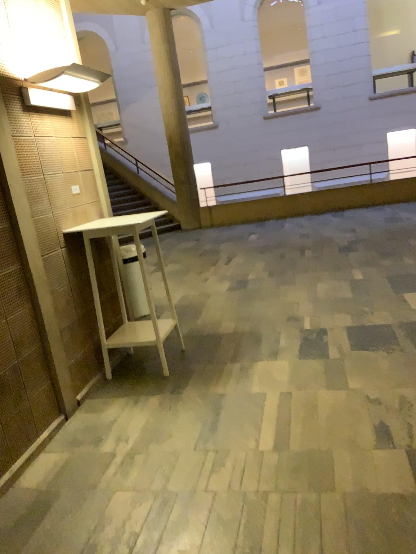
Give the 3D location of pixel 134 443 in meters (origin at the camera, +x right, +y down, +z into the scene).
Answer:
(-0.42, 0.99, 2.66)

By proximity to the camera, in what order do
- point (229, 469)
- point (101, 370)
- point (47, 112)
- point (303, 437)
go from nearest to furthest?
point (229, 469)
point (303, 437)
point (47, 112)
point (101, 370)

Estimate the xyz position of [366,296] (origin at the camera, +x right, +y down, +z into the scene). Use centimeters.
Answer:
(154, 25, 446)

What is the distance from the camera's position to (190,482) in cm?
226

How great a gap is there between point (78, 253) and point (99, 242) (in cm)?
20

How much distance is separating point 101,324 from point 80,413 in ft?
2.34

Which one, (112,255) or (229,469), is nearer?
(229,469)

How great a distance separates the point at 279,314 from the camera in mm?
4379

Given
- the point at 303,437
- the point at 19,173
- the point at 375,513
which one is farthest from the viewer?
the point at 19,173

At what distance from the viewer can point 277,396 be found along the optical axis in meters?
2.91

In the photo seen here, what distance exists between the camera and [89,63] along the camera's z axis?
386 cm

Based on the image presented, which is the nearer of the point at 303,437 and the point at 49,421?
the point at 303,437

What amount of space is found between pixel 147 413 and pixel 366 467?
1.38 meters

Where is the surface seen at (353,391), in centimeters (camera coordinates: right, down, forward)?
(89, 74, 282)

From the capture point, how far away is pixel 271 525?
191cm

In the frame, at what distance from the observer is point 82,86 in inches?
123

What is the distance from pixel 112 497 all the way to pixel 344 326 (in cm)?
235

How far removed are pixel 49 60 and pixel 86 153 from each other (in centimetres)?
71

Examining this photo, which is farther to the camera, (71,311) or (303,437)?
(71,311)

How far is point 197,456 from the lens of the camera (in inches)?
96.4

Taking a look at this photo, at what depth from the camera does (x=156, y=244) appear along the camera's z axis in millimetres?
3760

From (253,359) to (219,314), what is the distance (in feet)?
3.85

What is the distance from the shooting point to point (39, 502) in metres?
2.29
